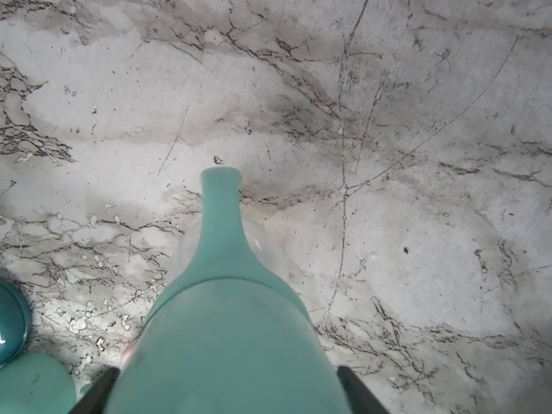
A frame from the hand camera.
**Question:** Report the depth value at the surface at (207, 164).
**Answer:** 9.0in.

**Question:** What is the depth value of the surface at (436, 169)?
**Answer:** 10.0in.

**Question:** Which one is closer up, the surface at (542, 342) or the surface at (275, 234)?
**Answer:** The surface at (275, 234).

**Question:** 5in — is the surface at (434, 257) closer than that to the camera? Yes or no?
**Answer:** No.

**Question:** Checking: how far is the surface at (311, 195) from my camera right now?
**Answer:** 9.5in.

